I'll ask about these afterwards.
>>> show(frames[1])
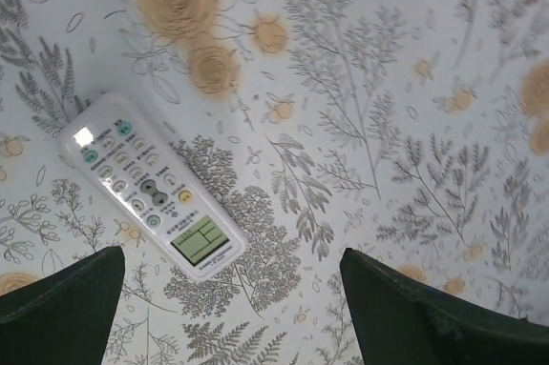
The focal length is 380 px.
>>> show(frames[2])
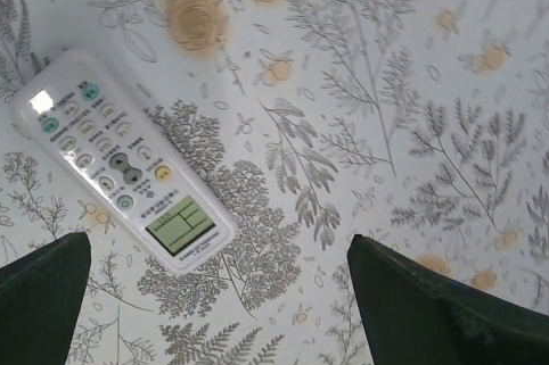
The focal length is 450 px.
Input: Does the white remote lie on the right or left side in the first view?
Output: left
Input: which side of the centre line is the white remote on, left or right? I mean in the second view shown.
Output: left
